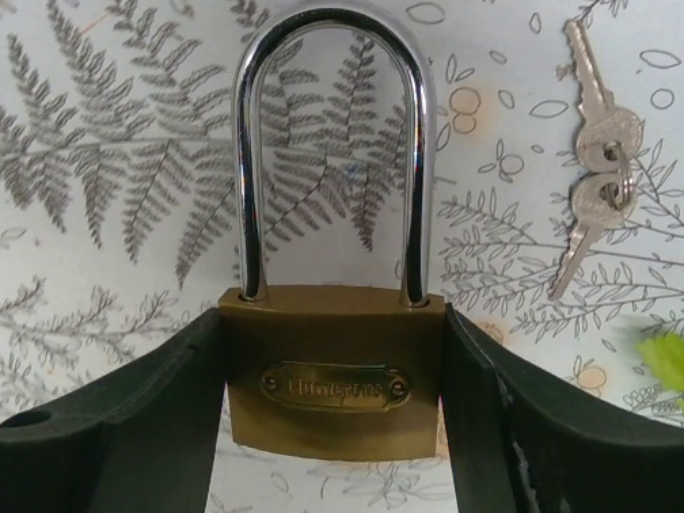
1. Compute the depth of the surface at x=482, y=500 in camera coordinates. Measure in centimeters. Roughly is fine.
10
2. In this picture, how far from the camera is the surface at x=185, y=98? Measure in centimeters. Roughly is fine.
16
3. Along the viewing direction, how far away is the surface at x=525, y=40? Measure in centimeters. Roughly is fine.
15
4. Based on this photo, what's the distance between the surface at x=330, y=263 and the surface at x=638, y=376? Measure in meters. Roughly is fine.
0.12
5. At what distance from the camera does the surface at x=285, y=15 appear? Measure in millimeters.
118
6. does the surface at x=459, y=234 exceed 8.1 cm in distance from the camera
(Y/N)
Y
